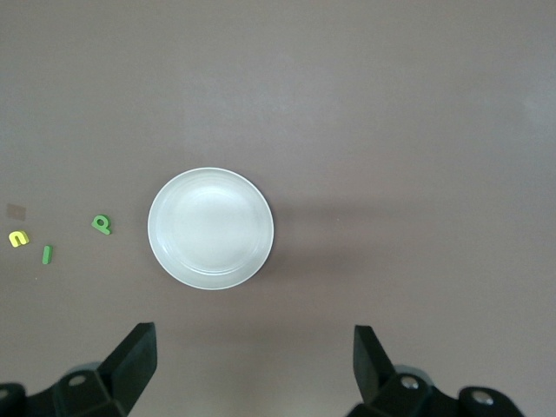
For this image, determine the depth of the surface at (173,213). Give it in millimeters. Roughly 545mm.
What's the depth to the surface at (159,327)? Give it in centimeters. About 58.3cm.
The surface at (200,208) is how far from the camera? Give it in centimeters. Close to 54.6cm.
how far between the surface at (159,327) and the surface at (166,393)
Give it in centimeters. About 13.1cm.
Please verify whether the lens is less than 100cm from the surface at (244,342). yes
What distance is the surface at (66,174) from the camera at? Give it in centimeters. About 53.7cm from the camera.
